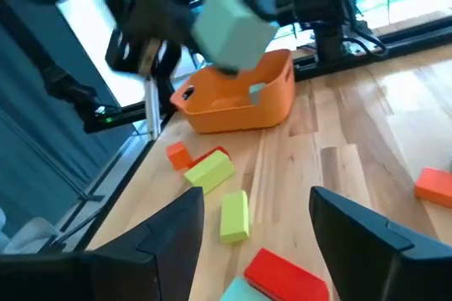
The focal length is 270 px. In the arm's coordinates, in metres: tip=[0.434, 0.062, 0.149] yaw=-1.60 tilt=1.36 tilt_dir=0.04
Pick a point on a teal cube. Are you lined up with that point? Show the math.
Teal cube: pixel (231, 33)
Spot straight below the gripper: below the picture
Gap right in the picture ≈ 0.005 m
Gap up in the picture ≈ 0.060 m
Picture right, in the arm's axes = (cos(yaw), sin(yaw)) = (cos(-1.60), sin(-1.60)) = (-0.029, -1.000)
Picture up, in the arm's axes = (-sin(yaw), cos(yaw)) = (1.000, -0.029)
Move = gap right × picture right + gap up × picture up = 0.005 × (-0.029, -1.000) + 0.060 × (1.000, -0.029) = (0.060, -0.007) m
Goal = tip + move = (0.434, 0.062) + (0.060, -0.007) = (0.494, 0.055) m
Length of the move = √(0.060² + (-0.007)²) = 0.060 m
Lined up (within 0.02 m)? 0.060 ≥ 0.02, so no
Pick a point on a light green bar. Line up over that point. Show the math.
Light green bar: pixel (233, 215)
Spot straight below the gripper: below the picture
Gap right in the picture ≈ -0.060 m
Gap up in the picture ≈ 0.130 m
Picture right, in the arm's axes = (cos(yaw), sin(yaw)) = (cos(-1.60), sin(-1.60)) = (-0.029, -1.000)
Picture up, in the arm's axes = (-sin(yaw), cos(yaw)) = (1.000, -0.029)
Move = gap right × picture right + gap up × picture up = -0.060 × (-0.029, -1.000) + 0.130 × (1.000, -0.029) = (0.132, 0.056) m
Goal = tip + move = (0.434, 0.062) + (0.132, 0.056) = (0.566, 0.118) m
Length of the move = √(0.132² + 0.056²) = 0.143 m
Lined up before moving (within 0.02 m)? 0.143 ≥ 0.02, so no
